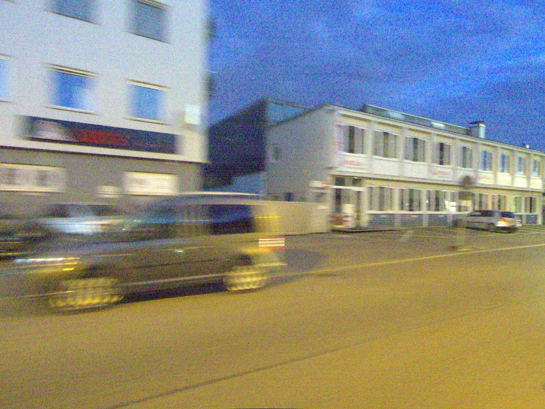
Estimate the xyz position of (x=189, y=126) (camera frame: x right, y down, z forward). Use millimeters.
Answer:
(-3590, -3258, 14546)

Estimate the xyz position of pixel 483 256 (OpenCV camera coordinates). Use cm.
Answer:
(726, 172, 1165)

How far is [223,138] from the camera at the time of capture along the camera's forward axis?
31.1m

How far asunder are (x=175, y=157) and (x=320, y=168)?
341 inches

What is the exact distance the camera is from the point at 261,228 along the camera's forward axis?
665 centimetres

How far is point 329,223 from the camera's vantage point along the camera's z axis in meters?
19.1

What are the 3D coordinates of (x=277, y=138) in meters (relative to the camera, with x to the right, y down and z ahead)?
(0.33, -4.42, 23.47)

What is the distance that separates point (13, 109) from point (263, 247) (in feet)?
35.0

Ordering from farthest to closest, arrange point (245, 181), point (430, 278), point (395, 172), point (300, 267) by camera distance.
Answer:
point (245, 181) → point (395, 172) → point (300, 267) → point (430, 278)

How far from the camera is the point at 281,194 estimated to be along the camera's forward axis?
2298cm

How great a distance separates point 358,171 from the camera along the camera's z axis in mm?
19987

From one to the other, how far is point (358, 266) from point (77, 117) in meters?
11.2

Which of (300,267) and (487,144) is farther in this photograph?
(487,144)

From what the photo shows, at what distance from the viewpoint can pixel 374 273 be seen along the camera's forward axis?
855cm

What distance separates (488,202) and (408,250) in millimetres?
20794

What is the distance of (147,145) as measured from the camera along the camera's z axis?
13.7m

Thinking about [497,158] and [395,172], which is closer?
[395,172]

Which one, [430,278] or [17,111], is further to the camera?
[17,111]

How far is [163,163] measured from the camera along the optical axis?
14.3 m

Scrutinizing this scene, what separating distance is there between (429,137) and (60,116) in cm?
2211

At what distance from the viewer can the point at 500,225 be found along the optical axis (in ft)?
71.7

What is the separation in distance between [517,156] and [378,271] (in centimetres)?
2978

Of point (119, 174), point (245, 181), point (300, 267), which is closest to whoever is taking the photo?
point (300, 267)
